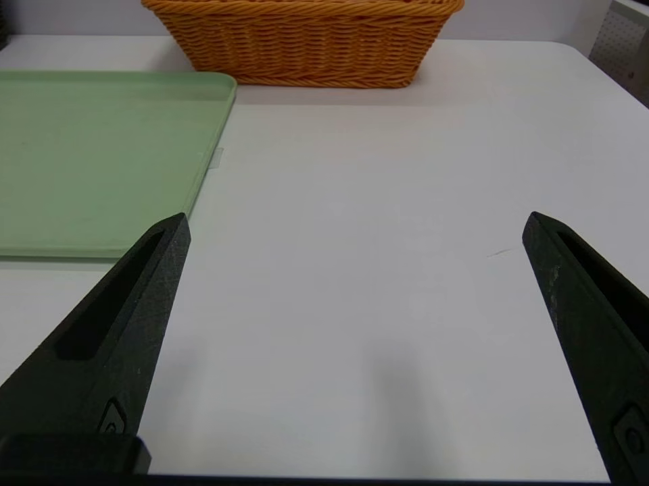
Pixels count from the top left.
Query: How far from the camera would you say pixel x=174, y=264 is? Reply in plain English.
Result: Along the camera's viewing axis, pixel x=174, y=264 is 4.3 inches out.
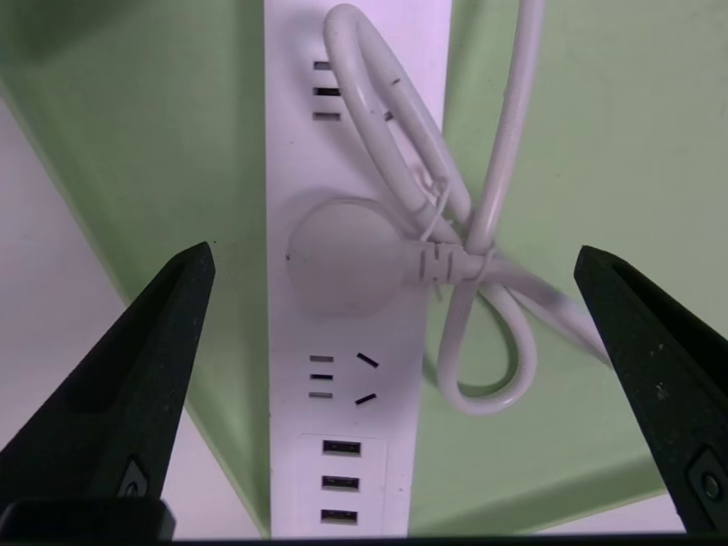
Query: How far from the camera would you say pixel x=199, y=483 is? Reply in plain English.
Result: Along the camera's viewing axis, pixel x=199, y=483 is 8.2 inches out.
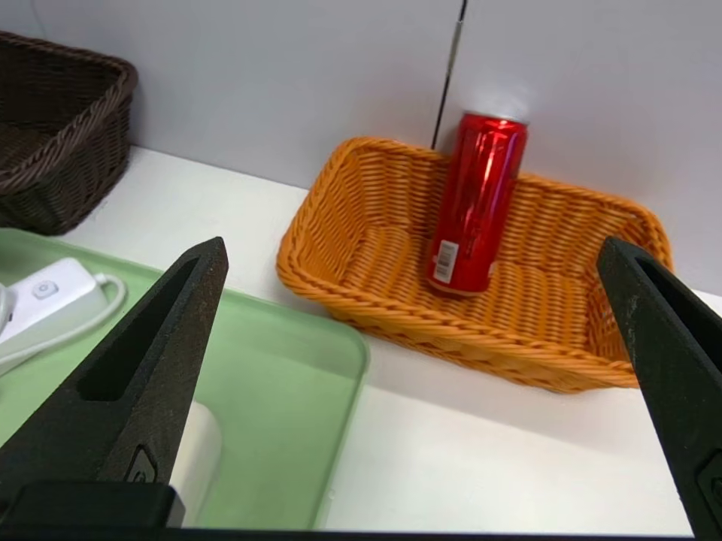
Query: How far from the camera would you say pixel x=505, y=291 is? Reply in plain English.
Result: Along the camera's viewing axis, pixel x=505, y=291 is 17.9 inches out.
